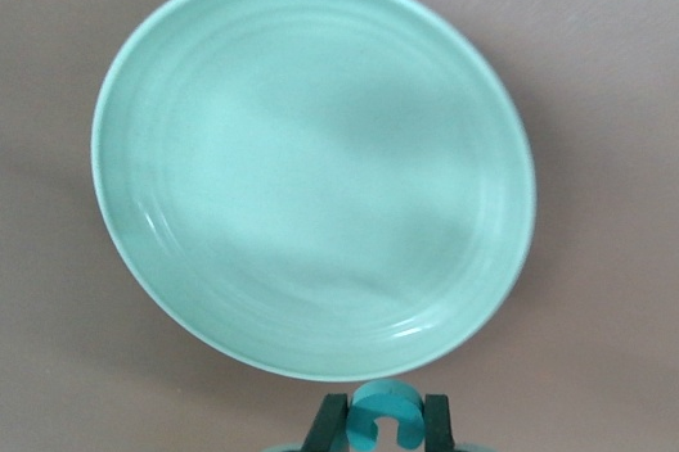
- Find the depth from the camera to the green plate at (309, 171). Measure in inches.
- 9.3 inches.
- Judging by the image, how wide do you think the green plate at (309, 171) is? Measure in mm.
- 194 millimetres.
